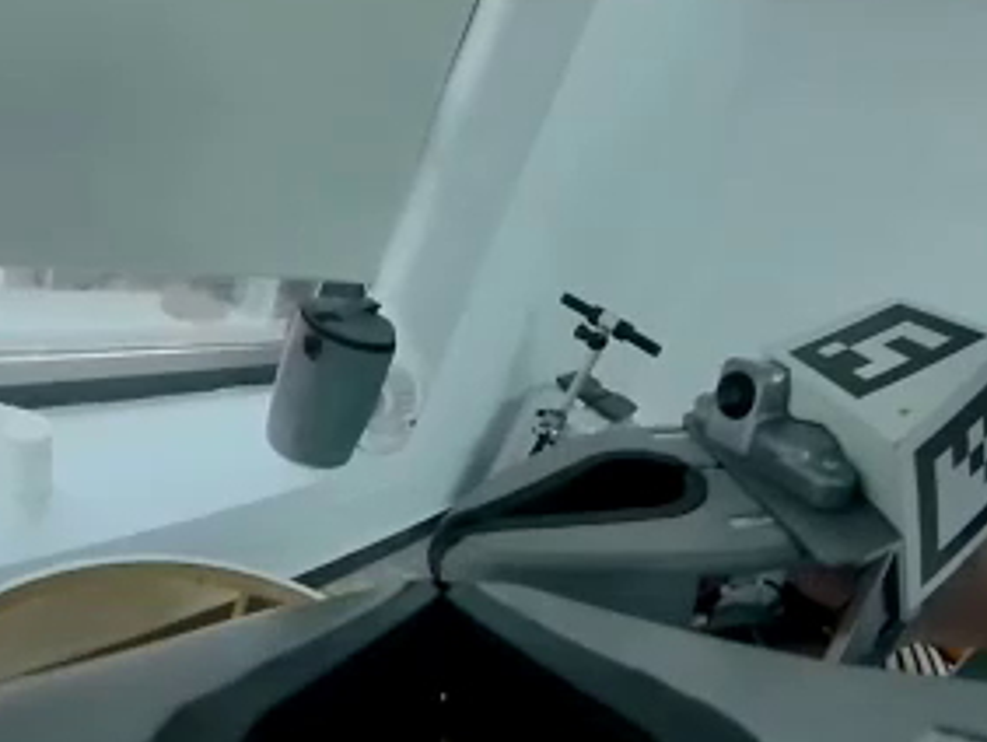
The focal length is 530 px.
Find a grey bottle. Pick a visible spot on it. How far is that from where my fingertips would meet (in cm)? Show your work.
Where the fingertips would meet: pixel (481, 566), depth ~ 11.0 cm
Grey bottle: pixel (327, 372), depth ~ 89.2 cm
Ahead = object depth - fingertip depth = 89.2 - 11.0 = 78.2 cm
Right of the fingertips ~ -21.2 cm
Down from the fingertips ~ 3.0 cm
Distance = sqrt(ahead**2 + right**2 + down**2) = sqrt(78.2**2 + (-21.2)**2 + 3.0**2) = 81.1 cm
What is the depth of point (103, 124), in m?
0.583
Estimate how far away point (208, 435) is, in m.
0.912
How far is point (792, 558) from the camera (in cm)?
12.5
